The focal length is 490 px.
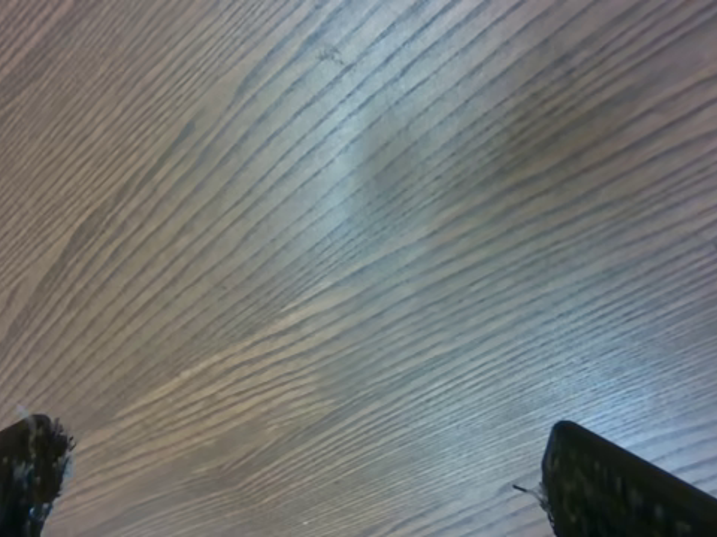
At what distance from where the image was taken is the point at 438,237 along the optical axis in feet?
0.861

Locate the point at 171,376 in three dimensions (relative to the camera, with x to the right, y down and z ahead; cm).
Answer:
(-13.1, 7.6, 32.7)

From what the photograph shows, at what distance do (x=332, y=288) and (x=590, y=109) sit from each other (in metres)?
0.156

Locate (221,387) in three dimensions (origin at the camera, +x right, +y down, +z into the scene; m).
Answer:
(-0.093, 0.081, 0.322)

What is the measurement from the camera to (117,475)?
372 millimetres

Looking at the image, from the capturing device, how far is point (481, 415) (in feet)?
0.964

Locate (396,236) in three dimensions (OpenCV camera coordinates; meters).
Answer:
(0.020, -0.017, 0.266)

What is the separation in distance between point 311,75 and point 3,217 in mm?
237

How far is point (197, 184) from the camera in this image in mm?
276

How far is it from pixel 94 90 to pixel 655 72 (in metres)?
0.286

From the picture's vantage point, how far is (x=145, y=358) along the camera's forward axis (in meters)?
0.326

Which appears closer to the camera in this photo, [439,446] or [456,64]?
[456,64]

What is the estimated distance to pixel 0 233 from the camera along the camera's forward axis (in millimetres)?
314

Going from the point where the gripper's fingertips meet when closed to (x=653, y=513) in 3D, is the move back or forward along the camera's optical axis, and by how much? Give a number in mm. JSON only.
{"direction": "back", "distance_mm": 22}

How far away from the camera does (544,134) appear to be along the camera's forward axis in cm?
23.7

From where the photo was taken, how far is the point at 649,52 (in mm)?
220

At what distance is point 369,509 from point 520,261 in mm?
199

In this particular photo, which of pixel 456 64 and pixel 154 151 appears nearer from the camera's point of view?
pixel 456 64

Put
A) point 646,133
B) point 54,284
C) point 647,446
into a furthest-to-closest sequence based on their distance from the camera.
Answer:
point 54,284
point 647,446
point 646,133

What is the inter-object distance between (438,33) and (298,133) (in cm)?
8.4

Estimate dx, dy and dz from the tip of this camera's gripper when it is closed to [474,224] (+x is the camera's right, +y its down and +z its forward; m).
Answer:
(0.068, -0.057, 0.162)

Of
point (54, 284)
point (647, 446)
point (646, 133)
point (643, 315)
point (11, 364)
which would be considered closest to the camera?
point (646, 133)

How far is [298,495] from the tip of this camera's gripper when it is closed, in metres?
0.281

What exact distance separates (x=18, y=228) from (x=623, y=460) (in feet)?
1.190

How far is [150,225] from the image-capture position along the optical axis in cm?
29.0

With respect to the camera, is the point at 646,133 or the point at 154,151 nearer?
the point at 646,133

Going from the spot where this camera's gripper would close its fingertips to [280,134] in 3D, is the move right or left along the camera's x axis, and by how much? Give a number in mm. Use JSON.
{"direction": "left", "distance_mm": 33}
